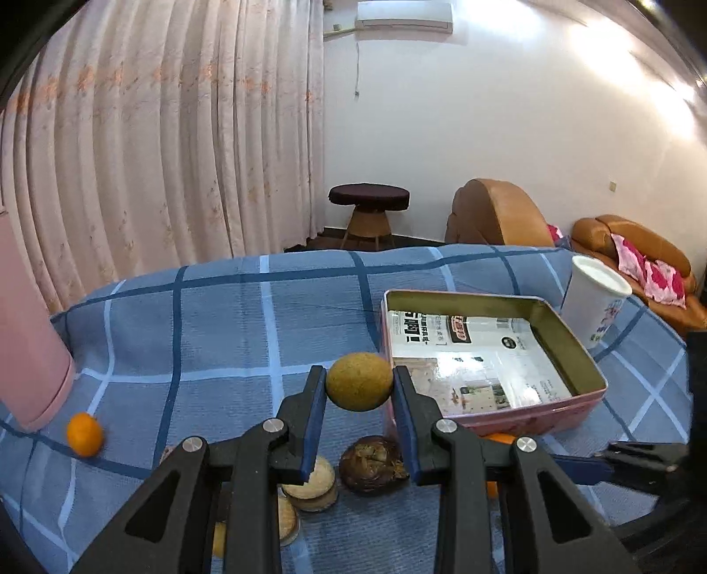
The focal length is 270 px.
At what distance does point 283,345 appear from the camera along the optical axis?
26.0 cm

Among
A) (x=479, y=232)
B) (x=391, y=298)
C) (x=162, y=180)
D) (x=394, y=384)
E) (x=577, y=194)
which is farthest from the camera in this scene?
(x=577, y=194)

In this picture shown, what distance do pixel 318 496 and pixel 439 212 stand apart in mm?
2544

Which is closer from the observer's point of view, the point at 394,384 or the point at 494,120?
the point at 394,384

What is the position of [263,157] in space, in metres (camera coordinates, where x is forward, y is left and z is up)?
(1.460, 0.584, 0.927)

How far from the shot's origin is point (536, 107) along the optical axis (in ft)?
4.97

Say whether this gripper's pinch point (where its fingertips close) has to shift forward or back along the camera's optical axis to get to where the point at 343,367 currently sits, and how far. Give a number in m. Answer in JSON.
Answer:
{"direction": "back", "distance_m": 0.021}

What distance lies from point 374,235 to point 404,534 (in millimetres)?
2076

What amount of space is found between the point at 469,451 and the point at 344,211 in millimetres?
2590

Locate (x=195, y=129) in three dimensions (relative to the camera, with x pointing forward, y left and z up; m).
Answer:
(0.870, 0.720, 0.788)

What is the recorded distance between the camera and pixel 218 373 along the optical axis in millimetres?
225

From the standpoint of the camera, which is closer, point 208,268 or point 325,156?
point 208,268

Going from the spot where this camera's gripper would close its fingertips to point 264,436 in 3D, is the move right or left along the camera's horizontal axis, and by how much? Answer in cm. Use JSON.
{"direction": "left", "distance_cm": 2.8}

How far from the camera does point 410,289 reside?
11.95 inches

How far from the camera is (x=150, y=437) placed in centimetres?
15.8

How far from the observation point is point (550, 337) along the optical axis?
25.8 cm

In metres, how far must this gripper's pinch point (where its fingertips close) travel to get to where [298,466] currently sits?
0.07

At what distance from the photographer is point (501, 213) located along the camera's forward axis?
1.08 m

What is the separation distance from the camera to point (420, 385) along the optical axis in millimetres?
228

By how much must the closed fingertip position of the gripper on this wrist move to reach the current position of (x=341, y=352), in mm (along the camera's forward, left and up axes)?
(134, 14, -12)

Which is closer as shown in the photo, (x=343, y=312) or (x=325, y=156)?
(x=343, y=312)

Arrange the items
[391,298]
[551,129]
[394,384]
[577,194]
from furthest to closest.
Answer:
[577,194] > [551,129] > [391,298] > [394,384]

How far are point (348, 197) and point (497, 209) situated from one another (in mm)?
1114

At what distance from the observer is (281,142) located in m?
1.65

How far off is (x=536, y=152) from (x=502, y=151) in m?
0.35

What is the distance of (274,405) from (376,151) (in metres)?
2.45

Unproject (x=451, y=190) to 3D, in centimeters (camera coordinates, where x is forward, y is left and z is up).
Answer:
(219.8, -85.9, 103.1)
